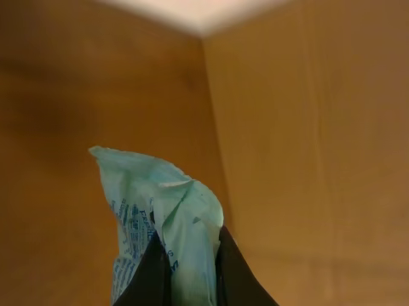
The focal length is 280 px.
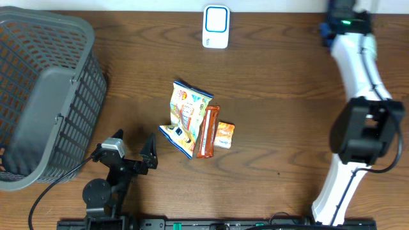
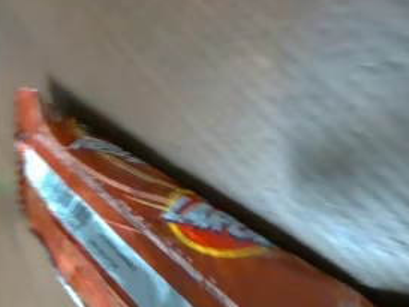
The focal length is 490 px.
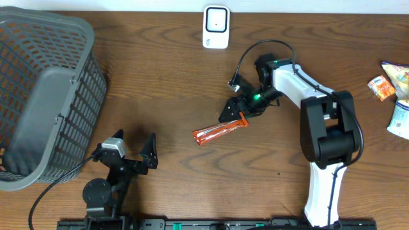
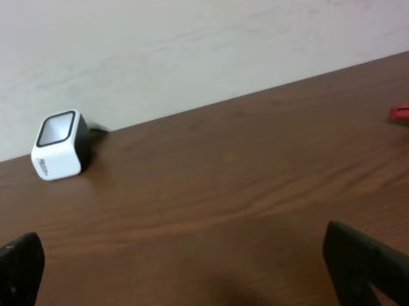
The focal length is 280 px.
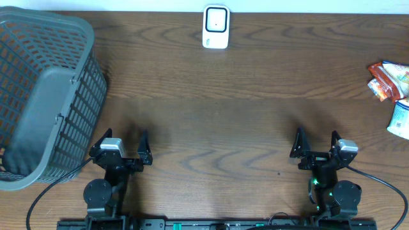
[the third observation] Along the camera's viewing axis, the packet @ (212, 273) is 11.1 cm out.
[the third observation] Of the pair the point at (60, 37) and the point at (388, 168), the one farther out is the point at (60, 37).
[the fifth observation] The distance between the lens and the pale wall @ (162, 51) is 52.7 cm.
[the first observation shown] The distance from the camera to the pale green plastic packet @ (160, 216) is 9.0 cm.
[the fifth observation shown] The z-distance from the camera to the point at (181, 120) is 56.6 cm.
